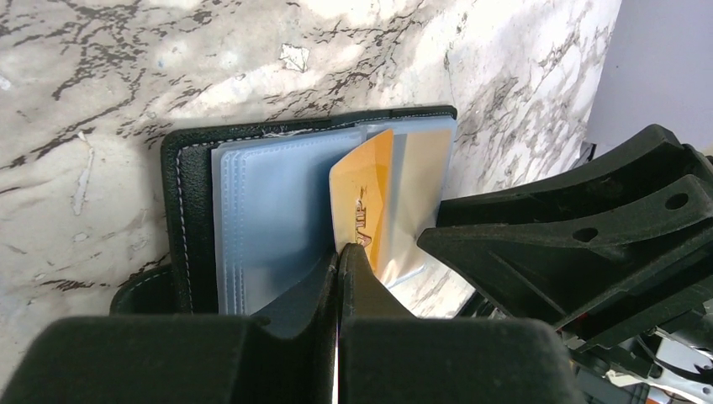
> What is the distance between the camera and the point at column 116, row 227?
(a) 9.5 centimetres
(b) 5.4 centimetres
a
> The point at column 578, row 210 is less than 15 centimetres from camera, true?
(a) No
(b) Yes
a
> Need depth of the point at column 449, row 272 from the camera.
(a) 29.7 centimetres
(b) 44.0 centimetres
a
